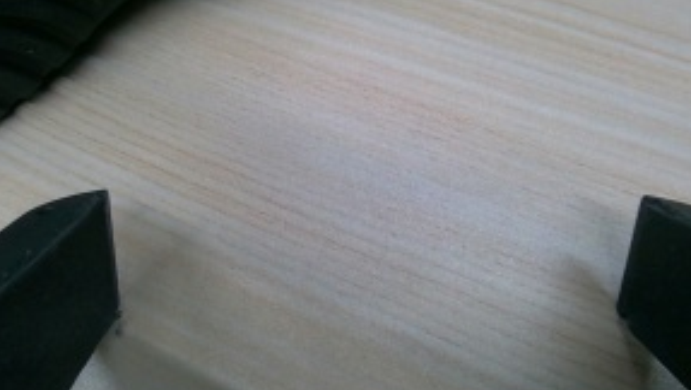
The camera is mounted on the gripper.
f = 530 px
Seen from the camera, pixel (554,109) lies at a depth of 5in.
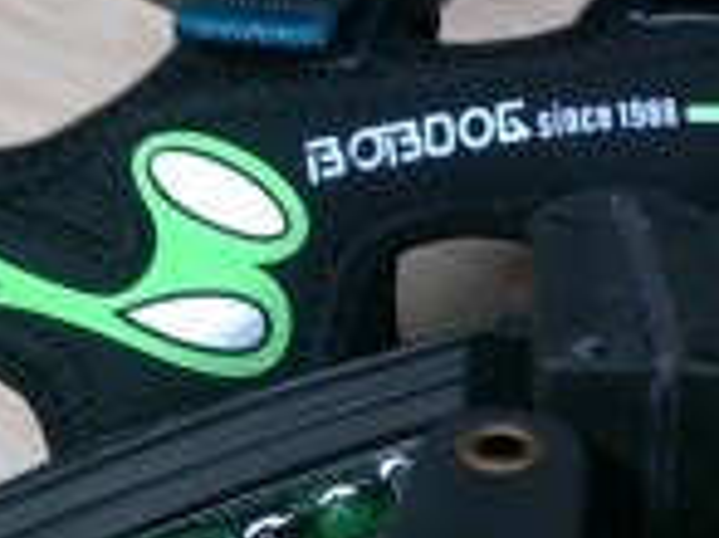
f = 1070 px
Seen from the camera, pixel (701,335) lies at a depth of 3in.
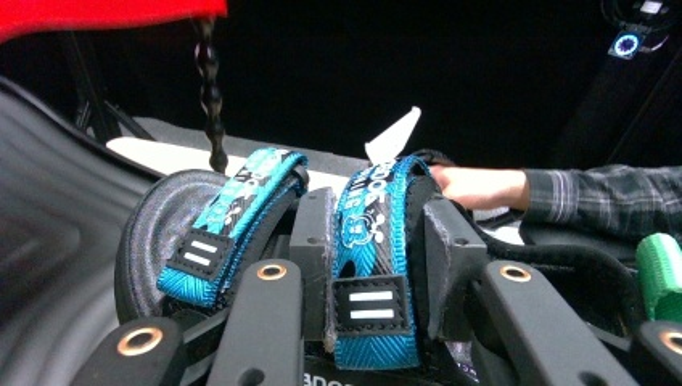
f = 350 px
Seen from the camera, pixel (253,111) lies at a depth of 61in.
